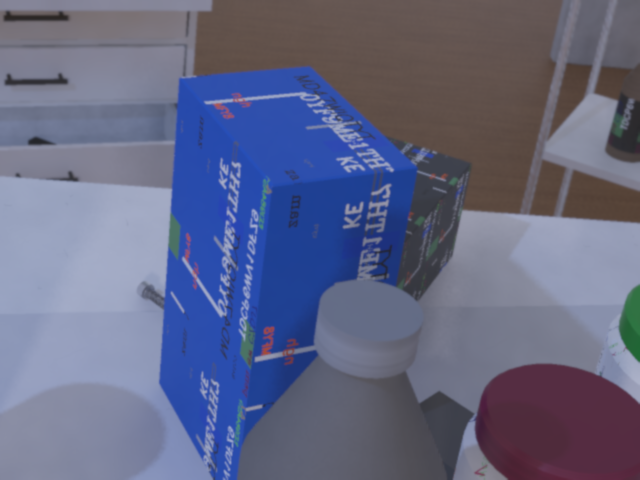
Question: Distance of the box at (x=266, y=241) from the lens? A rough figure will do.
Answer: Depth: 18 in.

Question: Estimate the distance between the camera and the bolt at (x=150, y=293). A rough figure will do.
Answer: I'd say 26 in.

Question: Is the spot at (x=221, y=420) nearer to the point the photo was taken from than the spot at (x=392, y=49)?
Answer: Yep

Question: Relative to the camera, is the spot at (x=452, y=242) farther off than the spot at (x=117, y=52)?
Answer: Nope

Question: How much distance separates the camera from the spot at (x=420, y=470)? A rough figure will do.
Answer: I'd say 14 in.

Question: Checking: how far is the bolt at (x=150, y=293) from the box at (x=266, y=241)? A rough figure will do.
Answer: I get 9 in.

